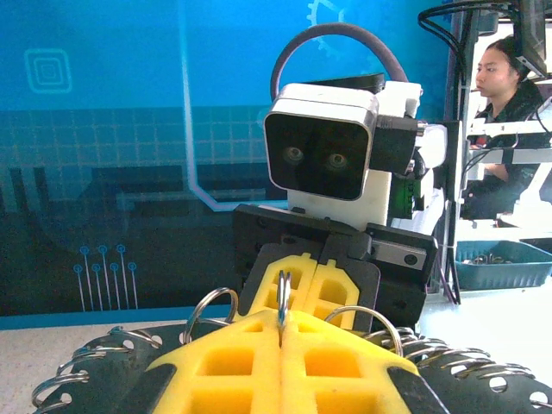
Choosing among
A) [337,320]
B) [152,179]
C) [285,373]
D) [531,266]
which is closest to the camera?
[285,373]

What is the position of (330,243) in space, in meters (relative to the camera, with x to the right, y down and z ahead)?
(0.024, 0.016, 0.149)

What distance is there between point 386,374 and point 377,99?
10.3cm

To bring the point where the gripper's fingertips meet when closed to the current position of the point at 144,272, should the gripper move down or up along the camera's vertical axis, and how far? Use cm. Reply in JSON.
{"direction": "down", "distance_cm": 10.2}

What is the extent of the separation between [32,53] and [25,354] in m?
0.52

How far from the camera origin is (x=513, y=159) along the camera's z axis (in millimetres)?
647

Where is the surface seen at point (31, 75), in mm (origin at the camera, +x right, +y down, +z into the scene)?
(-442, -237, 601)

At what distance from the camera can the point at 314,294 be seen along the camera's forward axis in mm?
132

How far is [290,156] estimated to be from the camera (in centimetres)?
14.4

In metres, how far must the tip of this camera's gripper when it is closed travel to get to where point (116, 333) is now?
0.05

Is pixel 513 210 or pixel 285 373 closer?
pixel 285 373

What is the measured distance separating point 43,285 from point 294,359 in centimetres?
79.9

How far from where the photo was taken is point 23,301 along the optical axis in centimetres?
69.2

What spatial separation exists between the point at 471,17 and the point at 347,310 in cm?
66.1

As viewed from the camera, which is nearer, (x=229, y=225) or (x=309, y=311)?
(x=309, y=311)

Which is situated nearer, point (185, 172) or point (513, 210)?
point (185, 172)

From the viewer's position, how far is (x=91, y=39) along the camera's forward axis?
0.59 metres

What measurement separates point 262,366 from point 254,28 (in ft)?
2.14

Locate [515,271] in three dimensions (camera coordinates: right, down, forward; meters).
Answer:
(0.514, 0.139, 0.713)

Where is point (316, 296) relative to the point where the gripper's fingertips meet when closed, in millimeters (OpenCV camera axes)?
(15, 1, 38)

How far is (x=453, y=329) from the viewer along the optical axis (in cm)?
59.5

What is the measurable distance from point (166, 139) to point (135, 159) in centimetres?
7.1

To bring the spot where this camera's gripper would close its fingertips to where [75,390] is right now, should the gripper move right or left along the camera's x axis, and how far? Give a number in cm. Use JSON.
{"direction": "left", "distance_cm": 6.1}

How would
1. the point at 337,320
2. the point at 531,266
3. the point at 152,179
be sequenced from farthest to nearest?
the point at 531,266 > the point at 152,179 > the point at 337,320

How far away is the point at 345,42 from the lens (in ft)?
2.04

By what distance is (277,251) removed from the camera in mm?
149

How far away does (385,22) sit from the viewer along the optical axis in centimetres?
61.9
